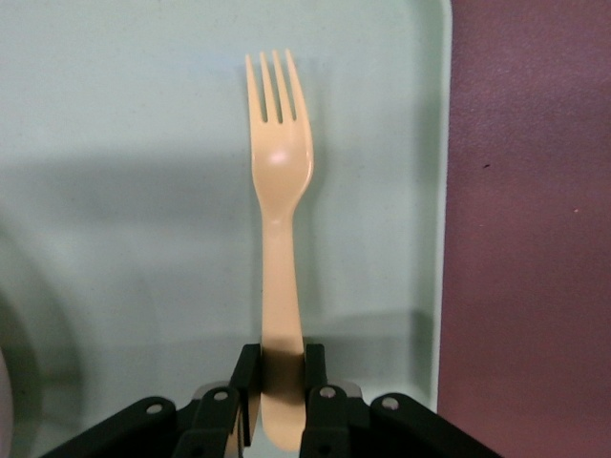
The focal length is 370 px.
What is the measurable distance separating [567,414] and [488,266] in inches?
3.29

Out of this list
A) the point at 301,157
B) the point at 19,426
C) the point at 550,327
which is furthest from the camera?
the point at 19,426

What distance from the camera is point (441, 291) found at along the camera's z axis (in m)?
0.16

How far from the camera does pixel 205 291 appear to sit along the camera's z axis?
0.16m

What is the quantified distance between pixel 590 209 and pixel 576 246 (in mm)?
16

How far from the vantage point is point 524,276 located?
156 mm

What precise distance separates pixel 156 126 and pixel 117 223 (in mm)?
45

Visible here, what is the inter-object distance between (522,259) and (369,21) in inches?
4.46

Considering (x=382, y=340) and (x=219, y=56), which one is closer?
(x=219, y=56)

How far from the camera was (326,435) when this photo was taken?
9.0 centimetres

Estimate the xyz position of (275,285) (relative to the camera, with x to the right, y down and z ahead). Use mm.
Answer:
(-13, 22, 146)

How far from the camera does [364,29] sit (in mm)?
137

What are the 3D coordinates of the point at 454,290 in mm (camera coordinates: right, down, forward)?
(63, 26, 159)

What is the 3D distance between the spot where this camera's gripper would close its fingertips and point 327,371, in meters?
0.02

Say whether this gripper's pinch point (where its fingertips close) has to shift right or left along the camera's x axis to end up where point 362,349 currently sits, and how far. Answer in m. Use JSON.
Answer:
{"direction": "right", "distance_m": 0.035}

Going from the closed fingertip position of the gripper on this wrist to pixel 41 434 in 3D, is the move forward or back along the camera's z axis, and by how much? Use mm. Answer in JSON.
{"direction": "forward", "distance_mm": 19}

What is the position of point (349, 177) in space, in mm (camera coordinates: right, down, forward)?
(17, -21, 149)

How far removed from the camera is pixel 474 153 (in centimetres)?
14.6

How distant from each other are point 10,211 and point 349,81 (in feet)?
0.50

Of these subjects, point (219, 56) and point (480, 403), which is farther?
point (480, 403)

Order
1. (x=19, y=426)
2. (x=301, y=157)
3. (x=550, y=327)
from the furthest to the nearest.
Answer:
(x=19, y=426) > (x=550, y=327) > (x=301, y=157)

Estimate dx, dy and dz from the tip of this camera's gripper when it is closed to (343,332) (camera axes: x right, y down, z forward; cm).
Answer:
(2.7, -1.4, 0.1)

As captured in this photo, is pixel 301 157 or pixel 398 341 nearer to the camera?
pixel 301 157

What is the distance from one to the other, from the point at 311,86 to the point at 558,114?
0.10 m

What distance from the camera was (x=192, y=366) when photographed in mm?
172

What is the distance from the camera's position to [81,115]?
148mm

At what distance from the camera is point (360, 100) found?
5.61 inches
